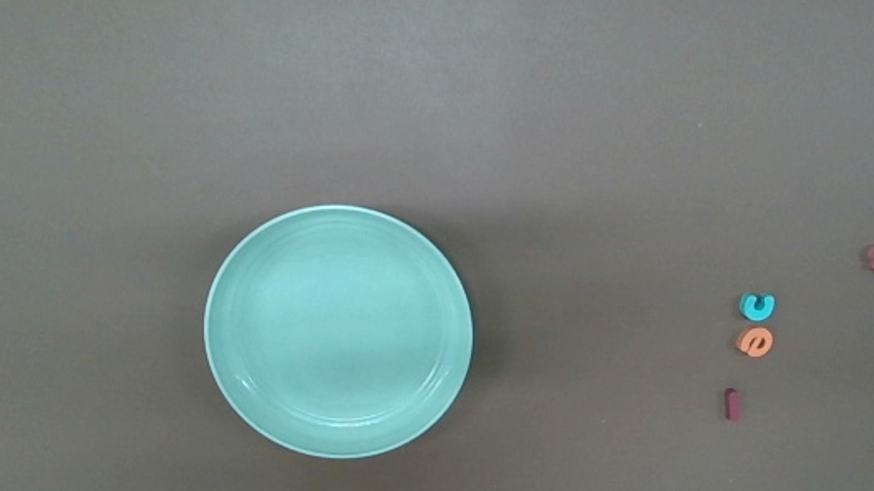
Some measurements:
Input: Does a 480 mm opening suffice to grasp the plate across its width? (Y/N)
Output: Y
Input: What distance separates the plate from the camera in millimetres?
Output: Maybe 495 mm.
